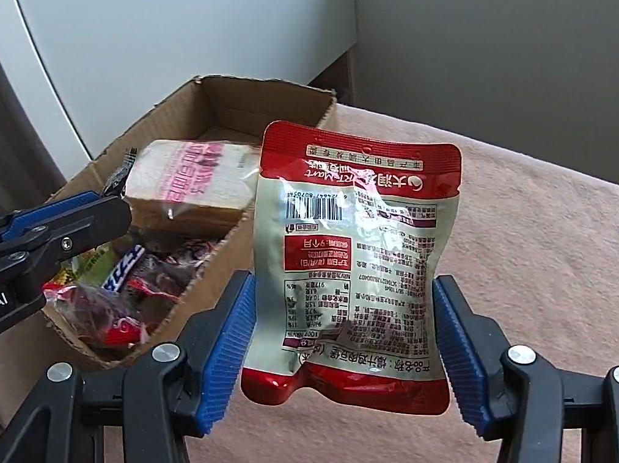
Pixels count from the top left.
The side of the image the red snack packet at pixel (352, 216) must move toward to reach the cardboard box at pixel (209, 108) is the left.
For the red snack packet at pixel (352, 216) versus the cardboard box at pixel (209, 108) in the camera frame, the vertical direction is down.
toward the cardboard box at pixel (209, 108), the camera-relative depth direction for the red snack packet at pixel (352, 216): farther
